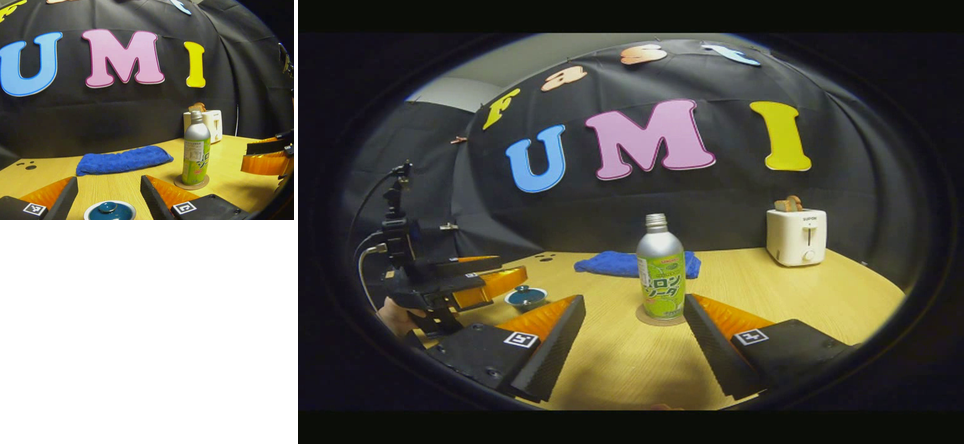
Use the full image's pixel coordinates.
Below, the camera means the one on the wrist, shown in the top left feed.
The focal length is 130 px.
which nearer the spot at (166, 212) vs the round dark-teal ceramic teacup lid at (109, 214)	spot at (166, 212)
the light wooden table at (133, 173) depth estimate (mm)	375
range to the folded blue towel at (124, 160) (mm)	441
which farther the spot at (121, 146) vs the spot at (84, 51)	spot at (121, 146)
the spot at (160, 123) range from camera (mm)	711
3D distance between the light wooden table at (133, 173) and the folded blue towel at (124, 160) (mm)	81
